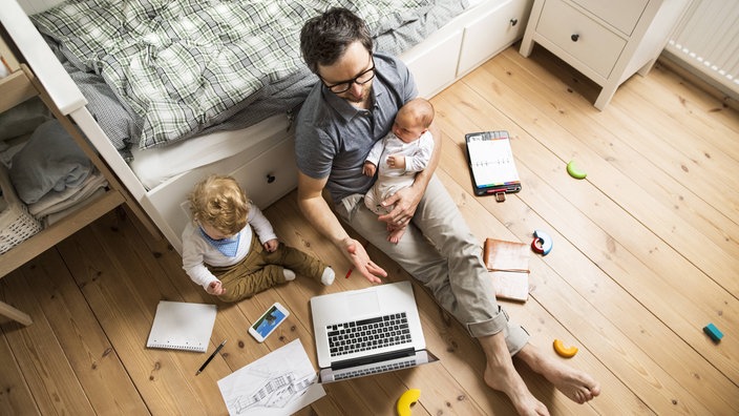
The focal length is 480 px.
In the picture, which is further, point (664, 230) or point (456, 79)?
point (456, 79)

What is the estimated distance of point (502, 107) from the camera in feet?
6.64

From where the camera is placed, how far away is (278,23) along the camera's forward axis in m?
1.54

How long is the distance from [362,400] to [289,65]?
102 cm

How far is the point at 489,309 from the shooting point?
1402 millimetres

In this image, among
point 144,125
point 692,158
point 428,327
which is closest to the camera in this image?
point 144,125

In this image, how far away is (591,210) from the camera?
1.76 m

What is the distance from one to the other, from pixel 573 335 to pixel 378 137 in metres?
0.89

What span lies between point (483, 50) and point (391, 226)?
3.36 ft

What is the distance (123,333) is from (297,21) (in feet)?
3.78

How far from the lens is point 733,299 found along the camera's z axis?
1.59 metres

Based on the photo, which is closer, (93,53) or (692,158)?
(93,53)

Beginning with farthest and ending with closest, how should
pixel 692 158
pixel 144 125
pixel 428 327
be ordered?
1. pixel 692 158
2. pixel 428 327
3. pixel 144 125

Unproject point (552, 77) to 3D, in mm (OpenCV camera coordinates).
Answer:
(808, -577, 2119)

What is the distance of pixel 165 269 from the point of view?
1660 millimetres

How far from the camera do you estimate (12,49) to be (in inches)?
45.2

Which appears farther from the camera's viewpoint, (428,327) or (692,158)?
(692,158)

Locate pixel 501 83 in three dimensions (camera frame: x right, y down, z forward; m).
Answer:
(0.58, -0.54, 2.10)

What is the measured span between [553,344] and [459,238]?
456mm

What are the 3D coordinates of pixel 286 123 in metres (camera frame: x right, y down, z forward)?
(-0.26, -0.26, 1.47)

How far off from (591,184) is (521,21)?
0.81 m

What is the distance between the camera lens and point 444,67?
193 centimetres

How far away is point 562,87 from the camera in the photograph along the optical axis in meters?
2.09
